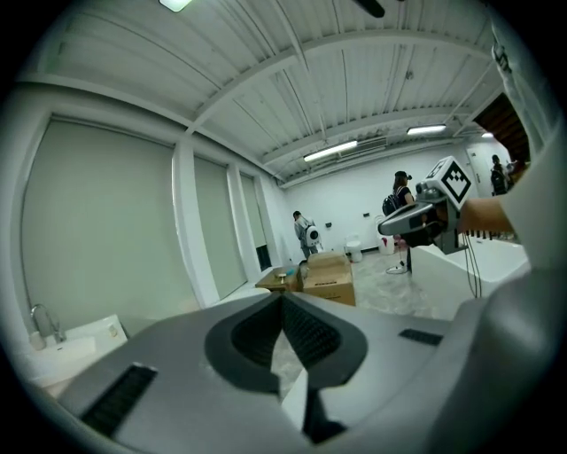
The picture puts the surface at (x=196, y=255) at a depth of 1.24 m.
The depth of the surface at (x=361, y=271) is 2.36 m.
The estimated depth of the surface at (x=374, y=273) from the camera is 2.11 m.
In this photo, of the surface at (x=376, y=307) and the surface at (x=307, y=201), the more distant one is the surface at (x=307, y=201).
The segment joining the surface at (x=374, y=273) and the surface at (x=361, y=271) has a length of 0.28 m.
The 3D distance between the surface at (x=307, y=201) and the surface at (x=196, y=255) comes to 3.29 m.
